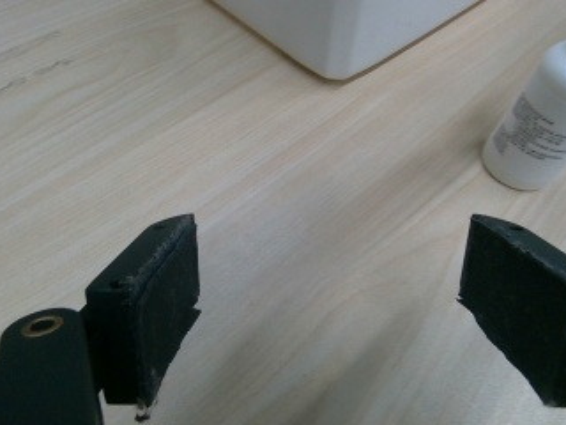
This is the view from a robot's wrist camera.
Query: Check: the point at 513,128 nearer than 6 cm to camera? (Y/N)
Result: N.
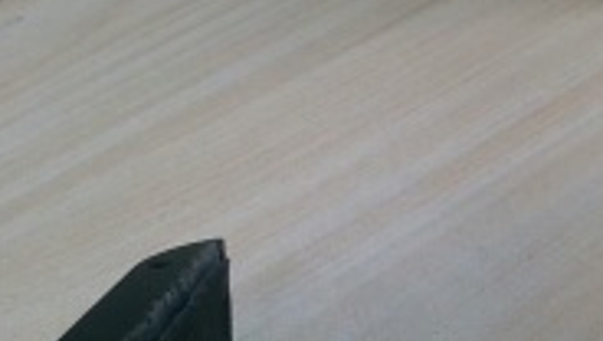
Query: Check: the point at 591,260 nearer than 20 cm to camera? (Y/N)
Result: Y.
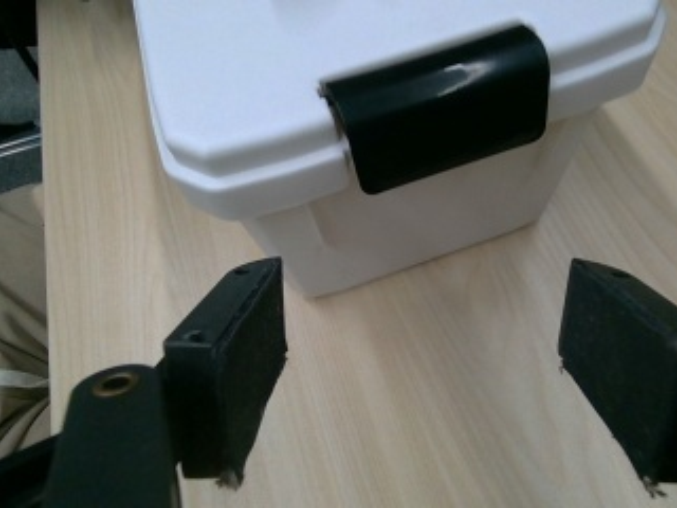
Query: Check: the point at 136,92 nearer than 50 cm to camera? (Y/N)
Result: Y.
